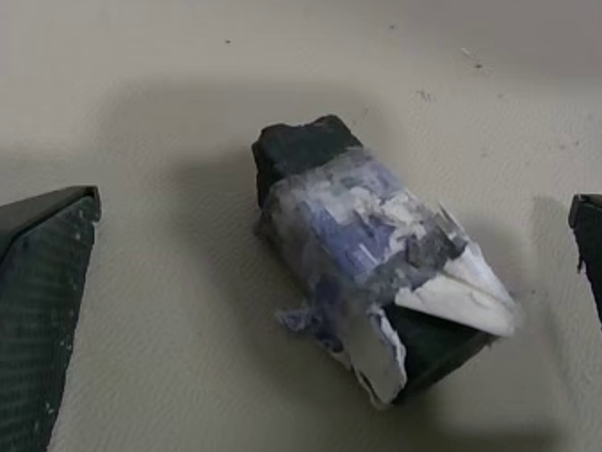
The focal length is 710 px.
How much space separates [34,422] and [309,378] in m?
0.037

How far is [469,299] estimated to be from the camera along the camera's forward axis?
0.094 metres

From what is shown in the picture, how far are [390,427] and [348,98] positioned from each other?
58 mm

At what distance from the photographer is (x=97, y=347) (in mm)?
99

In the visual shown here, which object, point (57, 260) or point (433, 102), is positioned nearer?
point (57, 260)

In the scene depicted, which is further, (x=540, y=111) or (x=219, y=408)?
(x=540, y=111)

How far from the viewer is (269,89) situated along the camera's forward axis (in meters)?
0.126

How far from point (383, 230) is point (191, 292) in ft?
0.097

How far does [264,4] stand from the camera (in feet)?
0.446

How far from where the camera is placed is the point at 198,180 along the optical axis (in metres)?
0.114

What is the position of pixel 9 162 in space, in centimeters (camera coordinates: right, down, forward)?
(-4.7, -1.0, 11.2)

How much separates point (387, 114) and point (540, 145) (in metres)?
0.028

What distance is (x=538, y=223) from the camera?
0.118 metres

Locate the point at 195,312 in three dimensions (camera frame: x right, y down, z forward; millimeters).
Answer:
(-15, 12, 103)

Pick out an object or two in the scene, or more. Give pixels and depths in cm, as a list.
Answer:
- small dark block (373,271): 9.4 cm

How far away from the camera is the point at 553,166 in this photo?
0.410ft

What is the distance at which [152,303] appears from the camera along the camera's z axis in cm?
10.3
